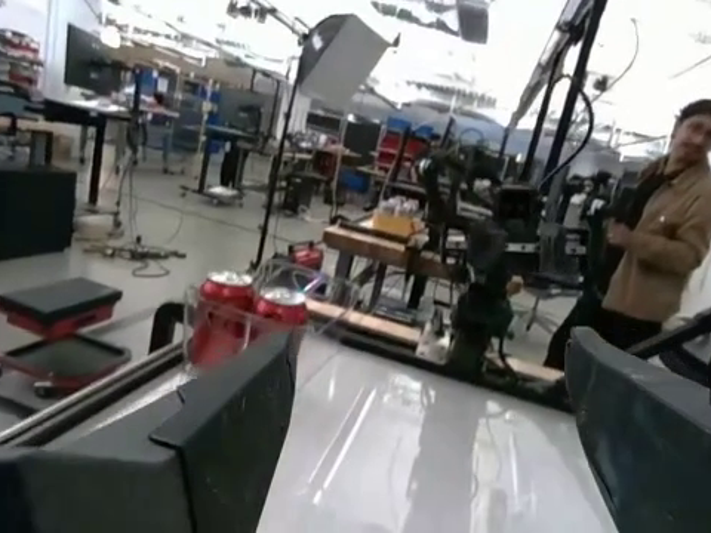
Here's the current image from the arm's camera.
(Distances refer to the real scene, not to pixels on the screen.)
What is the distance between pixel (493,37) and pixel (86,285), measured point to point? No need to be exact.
Around 14 ft.
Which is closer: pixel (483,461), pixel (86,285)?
Pixel (483,461) is nearer.
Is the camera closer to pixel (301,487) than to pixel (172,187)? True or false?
true
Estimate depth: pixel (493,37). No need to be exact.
Its depth is about 15 ft.
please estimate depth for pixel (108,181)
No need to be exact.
Somewhere near 17 ft.
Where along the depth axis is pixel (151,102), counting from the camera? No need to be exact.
Estimated at 17 ft.
